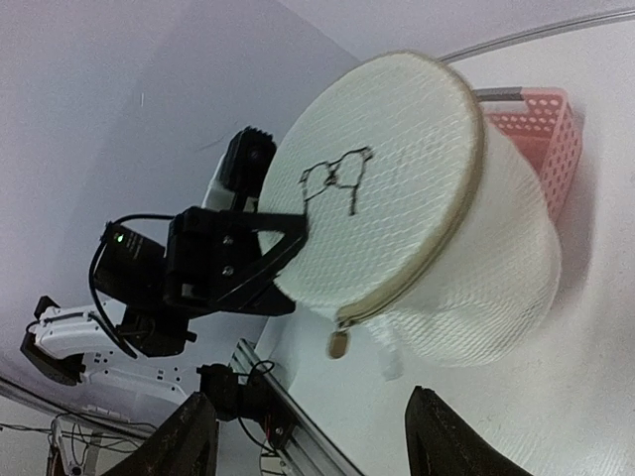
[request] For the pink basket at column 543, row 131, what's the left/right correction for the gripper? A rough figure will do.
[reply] 0.28 meters right
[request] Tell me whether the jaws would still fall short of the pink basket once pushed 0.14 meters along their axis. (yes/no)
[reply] yes
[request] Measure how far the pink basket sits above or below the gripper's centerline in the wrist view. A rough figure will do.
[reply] 0.06 meters up
